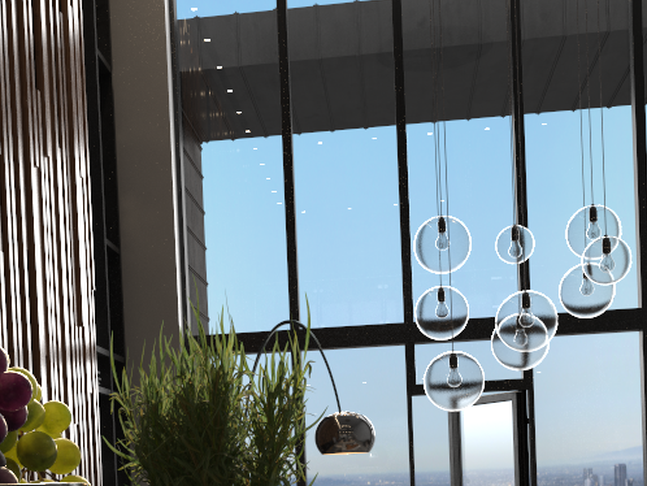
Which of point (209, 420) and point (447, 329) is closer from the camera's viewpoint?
point (209, 420)

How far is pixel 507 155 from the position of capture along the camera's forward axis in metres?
8.97

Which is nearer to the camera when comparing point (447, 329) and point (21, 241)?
point (447, 329)

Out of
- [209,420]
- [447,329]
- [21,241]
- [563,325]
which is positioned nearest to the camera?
[209,420]

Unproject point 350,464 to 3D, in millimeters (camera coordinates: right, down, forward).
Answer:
(215, 1655, 8581)

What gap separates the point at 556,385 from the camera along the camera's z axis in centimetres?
860

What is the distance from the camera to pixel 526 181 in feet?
29.3

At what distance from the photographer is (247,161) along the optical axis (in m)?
9.11

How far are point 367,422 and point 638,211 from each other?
3653 mm

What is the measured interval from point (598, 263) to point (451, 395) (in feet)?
2.46

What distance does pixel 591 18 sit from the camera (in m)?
9.13

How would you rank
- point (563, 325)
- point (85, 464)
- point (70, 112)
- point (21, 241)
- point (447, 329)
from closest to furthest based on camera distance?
1. point (447, 329)
2. point (21, 241)
3. point (85, 464)
4. point (70, 112)
5. point (563, 325)

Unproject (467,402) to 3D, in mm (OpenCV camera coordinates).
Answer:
(569, 619, 4520)

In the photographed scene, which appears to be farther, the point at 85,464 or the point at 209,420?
the point at 85,464

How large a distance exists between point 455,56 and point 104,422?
149 inches

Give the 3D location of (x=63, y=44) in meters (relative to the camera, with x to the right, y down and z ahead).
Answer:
(-1.54, -1.14, 7.07)

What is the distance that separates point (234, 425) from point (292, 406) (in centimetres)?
7

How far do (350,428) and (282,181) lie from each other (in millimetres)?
3549

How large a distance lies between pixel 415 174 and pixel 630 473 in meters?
2.75

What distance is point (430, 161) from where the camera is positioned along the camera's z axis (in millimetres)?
9002

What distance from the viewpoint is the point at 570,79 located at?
9.05 m

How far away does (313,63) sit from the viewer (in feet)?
30.2

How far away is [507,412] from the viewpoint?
8.70 metres
